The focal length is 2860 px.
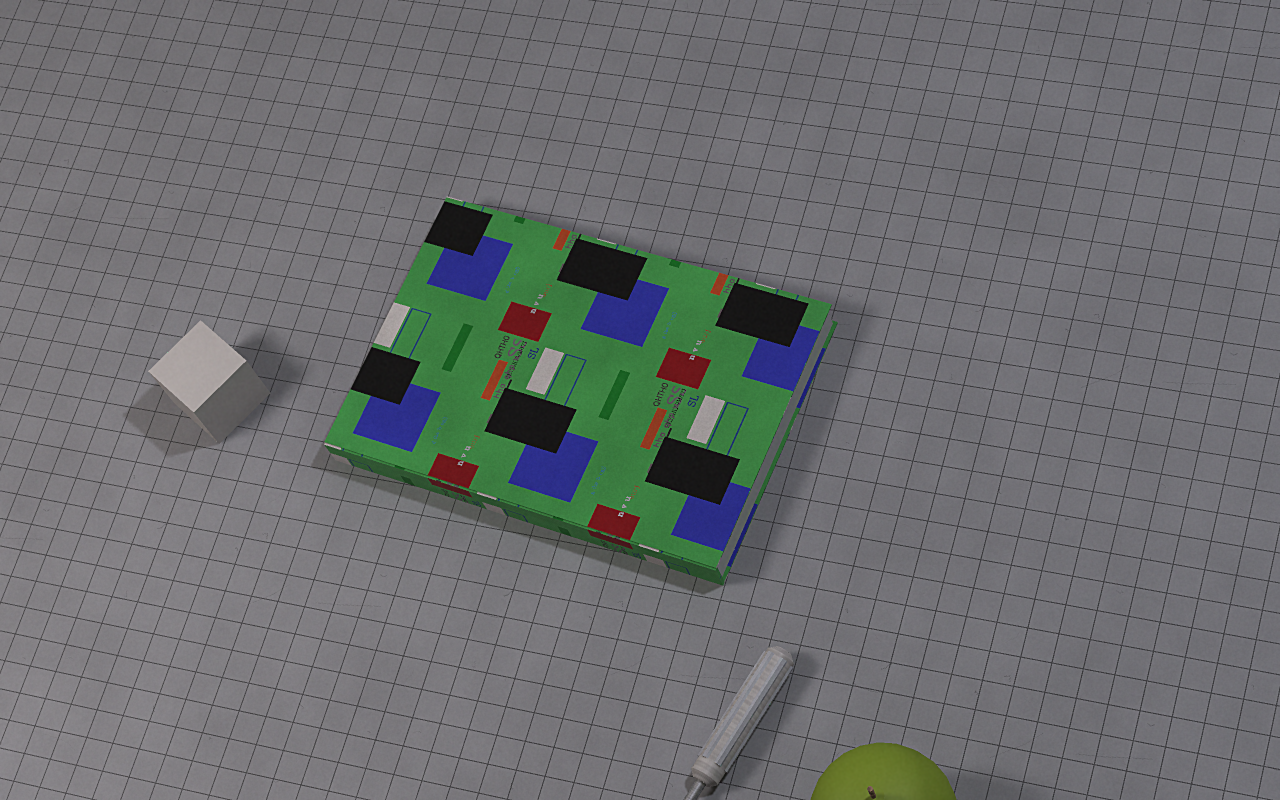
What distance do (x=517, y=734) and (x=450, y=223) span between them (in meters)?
0.28

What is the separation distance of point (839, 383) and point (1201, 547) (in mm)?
200

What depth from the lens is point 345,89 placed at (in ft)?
5.19

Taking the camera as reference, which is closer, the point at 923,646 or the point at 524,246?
the point at 923,646

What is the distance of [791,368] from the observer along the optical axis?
142.0 cm

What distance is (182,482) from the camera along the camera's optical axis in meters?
1.49

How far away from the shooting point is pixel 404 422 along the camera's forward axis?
4.772 feet

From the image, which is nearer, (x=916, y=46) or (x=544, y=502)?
(x=544, y=502)

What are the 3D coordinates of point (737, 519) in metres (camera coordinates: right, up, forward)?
(0.047, -0.058, 1.390)

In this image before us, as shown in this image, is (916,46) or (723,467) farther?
(916,46)

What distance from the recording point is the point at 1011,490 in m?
1.39

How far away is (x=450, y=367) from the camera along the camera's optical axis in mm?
1463

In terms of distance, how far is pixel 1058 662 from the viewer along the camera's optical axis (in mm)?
1342

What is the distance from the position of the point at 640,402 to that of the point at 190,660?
262 millimetres

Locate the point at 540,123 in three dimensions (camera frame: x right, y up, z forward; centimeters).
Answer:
(-5.4, 14.9, 154.2)

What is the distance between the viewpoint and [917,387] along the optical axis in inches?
56.00

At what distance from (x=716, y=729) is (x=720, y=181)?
309 millimetres
